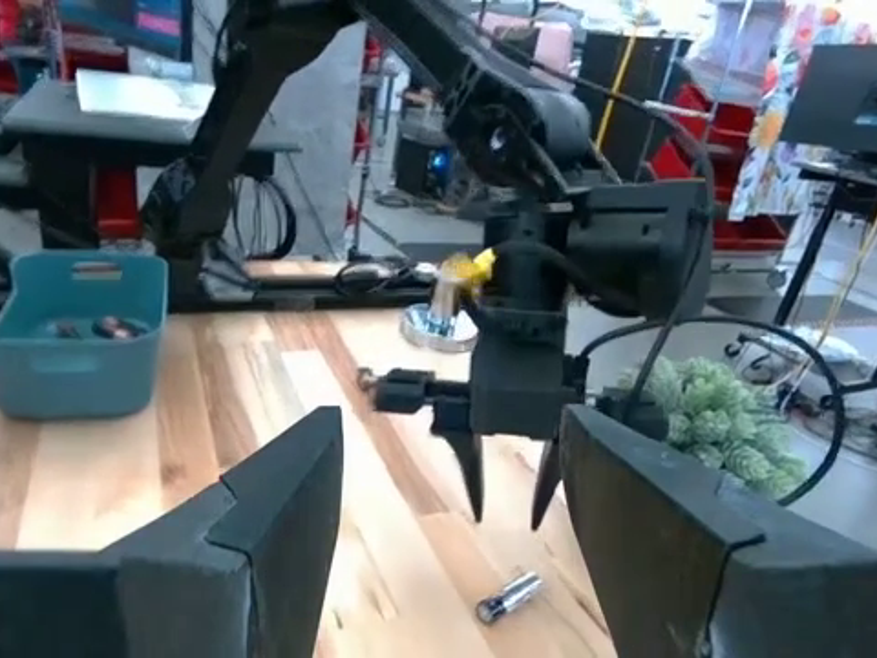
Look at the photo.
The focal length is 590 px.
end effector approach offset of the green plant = 243 mm
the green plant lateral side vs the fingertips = right
